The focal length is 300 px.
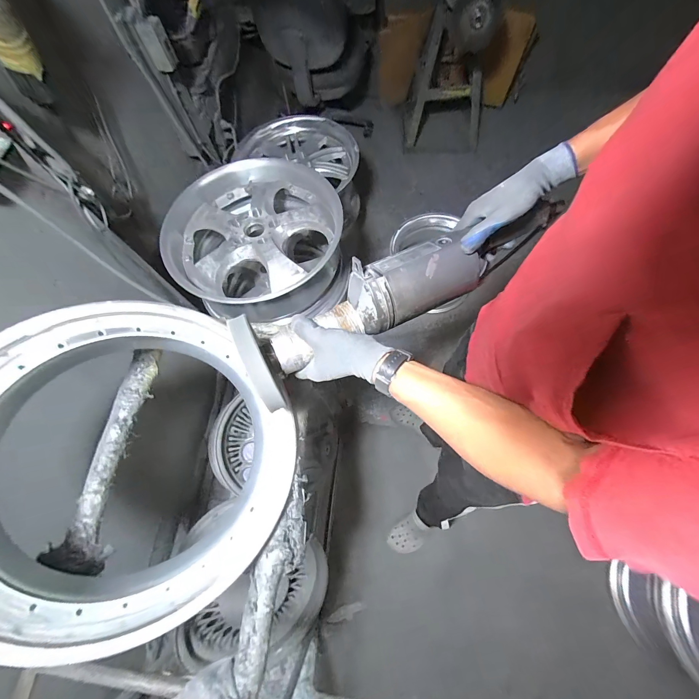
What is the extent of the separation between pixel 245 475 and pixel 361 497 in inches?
18.95

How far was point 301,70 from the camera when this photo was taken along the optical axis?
1.310 meters

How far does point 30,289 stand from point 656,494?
947 mm

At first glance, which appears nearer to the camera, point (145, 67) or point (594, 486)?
point (594, 486)

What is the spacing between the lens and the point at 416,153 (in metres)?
1.602

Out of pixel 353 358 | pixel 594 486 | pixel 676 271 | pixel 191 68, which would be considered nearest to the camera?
pixel 676 271

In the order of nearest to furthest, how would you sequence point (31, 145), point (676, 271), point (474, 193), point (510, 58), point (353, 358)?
point (676, 271) < point (353, 358) < point (31, 145) < point (510, 58) < point (474, 193)

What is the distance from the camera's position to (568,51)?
57.21 inches

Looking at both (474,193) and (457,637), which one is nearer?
(457,637)

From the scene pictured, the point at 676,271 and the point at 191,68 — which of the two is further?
the point at 191,68

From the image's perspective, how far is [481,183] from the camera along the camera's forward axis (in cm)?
185.8

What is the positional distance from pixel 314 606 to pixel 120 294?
3.178ft

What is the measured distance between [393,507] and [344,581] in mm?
279

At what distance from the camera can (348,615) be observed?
3.284 ft

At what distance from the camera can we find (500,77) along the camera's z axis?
4.733 ft

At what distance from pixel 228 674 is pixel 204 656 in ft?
1.484

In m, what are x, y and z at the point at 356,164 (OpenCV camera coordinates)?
(0.026, -0.693, 1.139)

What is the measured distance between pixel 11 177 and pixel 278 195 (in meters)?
0.588

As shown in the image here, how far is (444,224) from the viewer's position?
4.313ft

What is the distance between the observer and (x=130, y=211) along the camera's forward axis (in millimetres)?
812

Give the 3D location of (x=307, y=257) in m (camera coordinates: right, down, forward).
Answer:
(-0.175, -0.383, 1.268)

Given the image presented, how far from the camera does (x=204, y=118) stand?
1050mm

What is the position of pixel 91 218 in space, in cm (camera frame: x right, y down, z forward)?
(-53.9, -27.3, 63.7)
